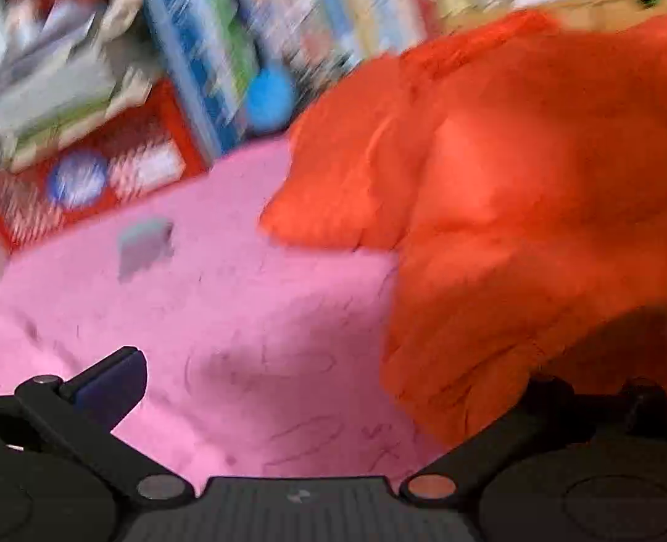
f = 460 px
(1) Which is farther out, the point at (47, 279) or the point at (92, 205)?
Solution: the point at (92, 205)
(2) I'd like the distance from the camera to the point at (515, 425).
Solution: 7.9 cm
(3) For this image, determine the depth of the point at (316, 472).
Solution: 20.5 cm
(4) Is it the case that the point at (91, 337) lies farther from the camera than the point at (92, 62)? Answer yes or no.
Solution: no
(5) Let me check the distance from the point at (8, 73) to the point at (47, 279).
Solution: 27.3 cm
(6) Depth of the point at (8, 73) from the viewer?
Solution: 43.7 cm
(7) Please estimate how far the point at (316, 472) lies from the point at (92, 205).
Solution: 53.4 cm
